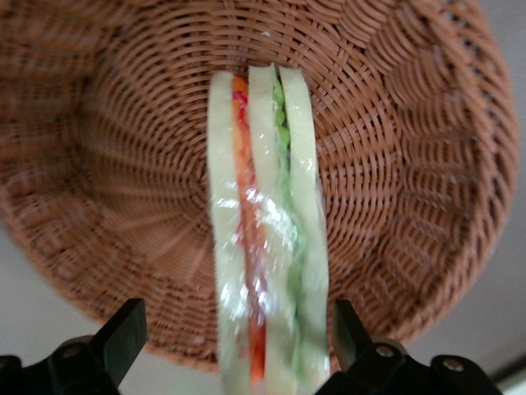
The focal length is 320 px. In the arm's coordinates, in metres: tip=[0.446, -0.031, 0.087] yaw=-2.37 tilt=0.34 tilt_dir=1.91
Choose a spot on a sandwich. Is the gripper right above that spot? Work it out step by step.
Sandwich: at (263, 239)
Going straight down, the gripper lands at: (241, 303)
Gap right in the picture ≈ 0.012 m
Gap up in the picture ≈ 0.041 m
Picture right, in the arm's axes = (cos(yaw), sin(yaw)) = (cos(-2.37), sin(-2.37)) = (-0.717, -0.697)
Picture up, in the arm's axes = (-sin(yaw), cos(yaw)) = (0.697, -0.717)
Move = gap right × picture right + gap up × picture up = 0.012 × (-0.717, -0.697) + 0.041 × (0.697, -0.717) = (0.020, -0.038) m
Target = tip + move = (0.446, -0.031) + (0.020, -0.038) = (0.466, -0.069) m
Distance to move = √(0.020² + (-0.038)²) = 0.043 m
Lined up (within 0.02 m)? 0.043 ≥ 0.02, so no
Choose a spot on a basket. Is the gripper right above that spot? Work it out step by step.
Basket: at (394, 164)
Going straight down, the gripper lands at: (241, 303)
Gap right in the picture ≈ 0.082 m
Gap up in the picture ≈ 0.053 m
Picture right, in the arm's axes = (cos(yaw), sin(yaw)) = (cos(-2.37), sin(-2.37)) = (-0.717, -0.697)
Picture up, in the arm's axes = (-sin(yaw), cos(yaw)) = (0.697, -0.717)
Move = gap right × picture right + gap up × picture up = 0.082 × (-0.717, -0.697) + 0.053 × (0.697, -0.717) = (-0.022, -0.095) m
Target = tip + move = (0.446, -0.031) + (-0.022, -0.095) = (0.424, -0.126) m
Distance to move = √((-0.022)² + (-0.095)²) = 0.098 m
Lined up (within 0.02 m)? 0.098 ≥ 0.02, so no
